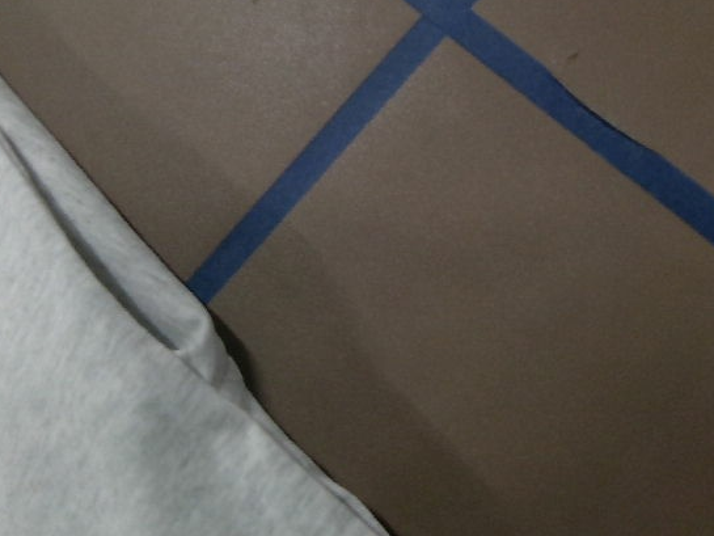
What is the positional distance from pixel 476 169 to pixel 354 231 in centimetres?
3.9

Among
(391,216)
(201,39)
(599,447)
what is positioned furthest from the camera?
(201,39)

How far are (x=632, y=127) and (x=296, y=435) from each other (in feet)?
0.415

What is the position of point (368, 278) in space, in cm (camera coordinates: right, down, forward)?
(0.3, 0.3, 17.5)

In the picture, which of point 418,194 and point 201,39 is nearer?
point 418,194

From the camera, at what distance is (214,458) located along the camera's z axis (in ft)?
0.573

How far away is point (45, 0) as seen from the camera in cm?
21.5

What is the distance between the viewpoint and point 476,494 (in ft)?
0.529

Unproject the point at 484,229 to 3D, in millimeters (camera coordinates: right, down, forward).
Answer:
(36, -11, 169)

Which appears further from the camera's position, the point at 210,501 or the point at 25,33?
the point at 25,33

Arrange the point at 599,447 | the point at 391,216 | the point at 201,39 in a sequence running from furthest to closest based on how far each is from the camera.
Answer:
the point at 201,39 > the point at 391,216 > the point at 599,447

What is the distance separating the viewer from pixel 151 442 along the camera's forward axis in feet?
0.574

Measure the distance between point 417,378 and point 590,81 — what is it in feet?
0.313

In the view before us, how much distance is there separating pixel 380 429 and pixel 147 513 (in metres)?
0.071

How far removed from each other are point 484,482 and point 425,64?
12.0cm

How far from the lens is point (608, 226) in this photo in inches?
6.36

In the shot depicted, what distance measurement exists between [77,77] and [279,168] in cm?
8.1

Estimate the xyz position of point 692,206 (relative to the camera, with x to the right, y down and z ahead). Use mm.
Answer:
(88, -16, 157)

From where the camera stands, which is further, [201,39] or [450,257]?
[201,39]

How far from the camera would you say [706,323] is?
153 mm

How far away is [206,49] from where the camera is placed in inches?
7.75

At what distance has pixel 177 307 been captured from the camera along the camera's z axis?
183 millimetres

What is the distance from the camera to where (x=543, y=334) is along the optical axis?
0.532 feet
